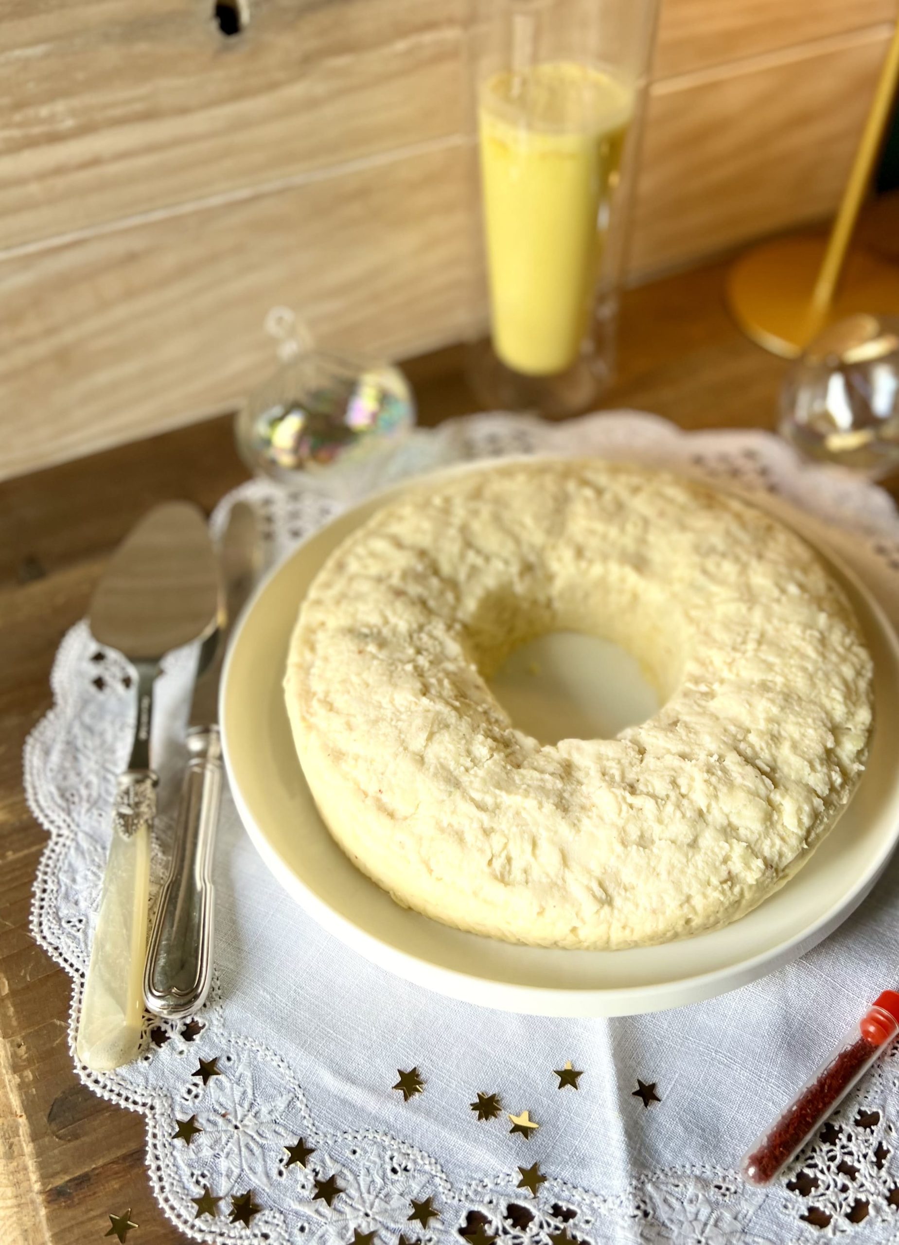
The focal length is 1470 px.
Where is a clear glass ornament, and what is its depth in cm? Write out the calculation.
Location: (323, 415)
Edges: (248, 397), (407, 432)
Size in pixels = √((407 − 248)² + (432 − 397)²) = 163 px
True size ≈ 6.8 cm
Depth = focal length × true size ÷ size in pixels = 1470 × 6.8 ÷ 163 = 61.3 cm
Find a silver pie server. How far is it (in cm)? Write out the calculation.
Location: (141, 631)
Edges: (101, 1070), (171, 502)
Size in pixels = √((171 − 101)² + (1070 − 502)²) = 572 px
True size ≈ 21.6 cm
Depth = focal length × true size ÷ size in pixels = 1470 × 21.6 ÷ 572 = 55.5 cm
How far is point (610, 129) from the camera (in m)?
0.574
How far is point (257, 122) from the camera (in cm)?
59.5
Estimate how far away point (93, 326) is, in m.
0.618
